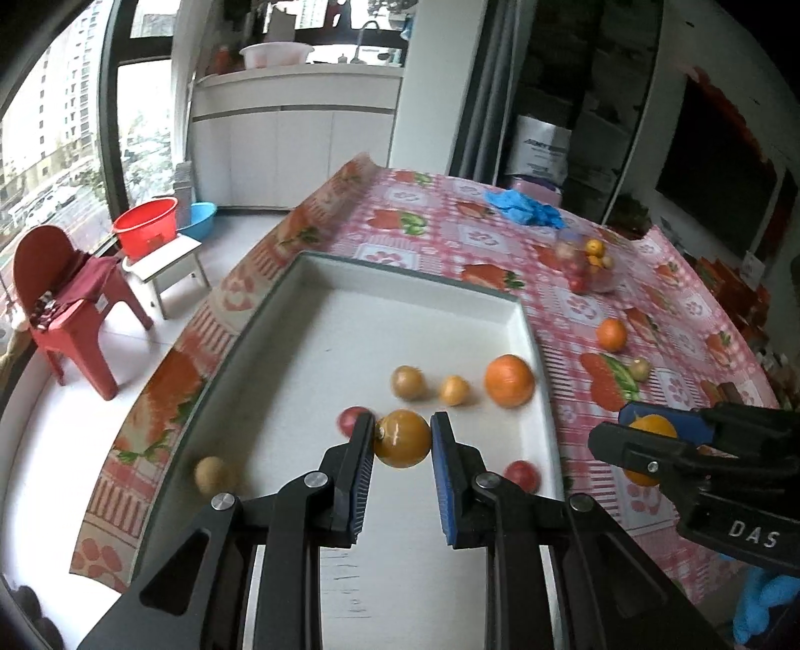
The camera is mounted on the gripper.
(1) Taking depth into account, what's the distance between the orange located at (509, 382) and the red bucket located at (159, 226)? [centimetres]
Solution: About 139.4 cm, straight-line.
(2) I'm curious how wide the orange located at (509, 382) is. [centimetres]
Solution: The orange located at (509, 382): about 3.4 cm.
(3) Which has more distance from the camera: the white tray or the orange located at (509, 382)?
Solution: I think the white tray.
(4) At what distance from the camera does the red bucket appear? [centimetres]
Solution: Looks like 91.7 cm.
